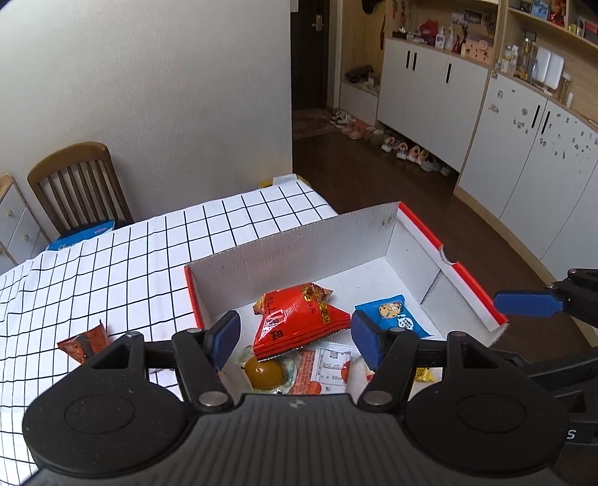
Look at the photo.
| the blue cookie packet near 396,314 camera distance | 29 cm |
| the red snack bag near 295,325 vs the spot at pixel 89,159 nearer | The red snack bag near 295,325 |
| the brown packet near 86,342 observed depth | 25 cm |
